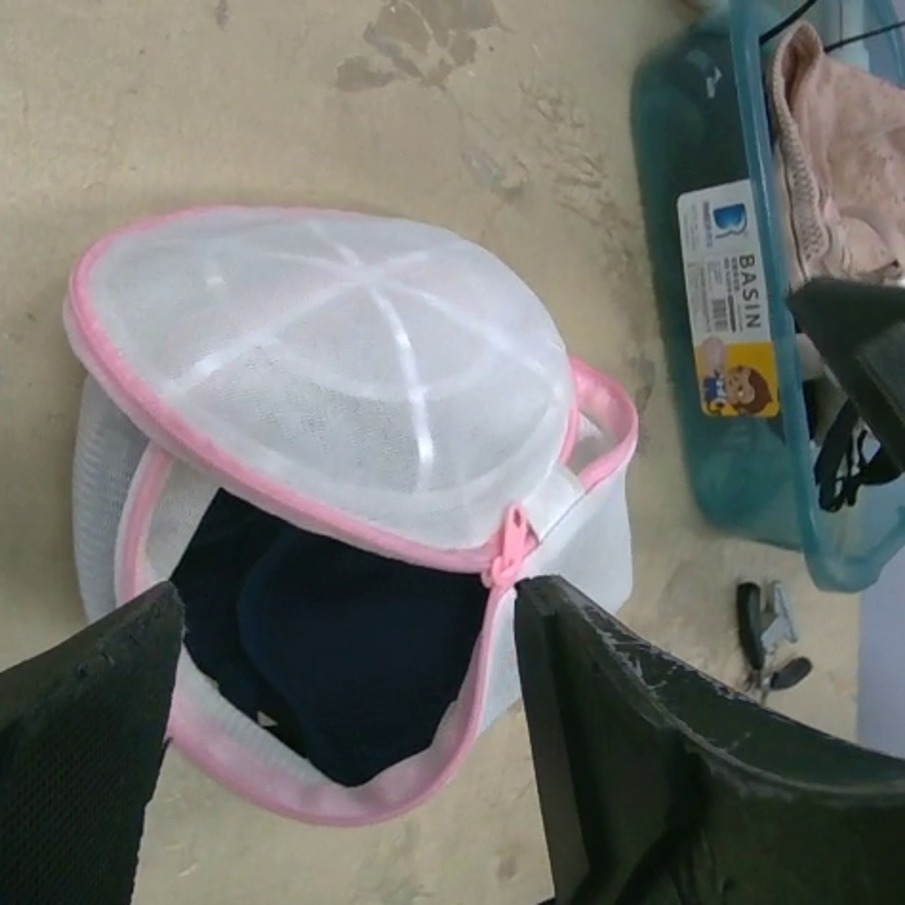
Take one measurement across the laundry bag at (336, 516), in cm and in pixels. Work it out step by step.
Physical size ≈ 16.8 cm
Edge pixels: (75, 516), (625, 516)
Apparent size = 625 − 75 = 550 px
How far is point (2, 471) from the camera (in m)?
0.244
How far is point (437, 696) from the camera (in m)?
0.216
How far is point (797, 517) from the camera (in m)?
0.441
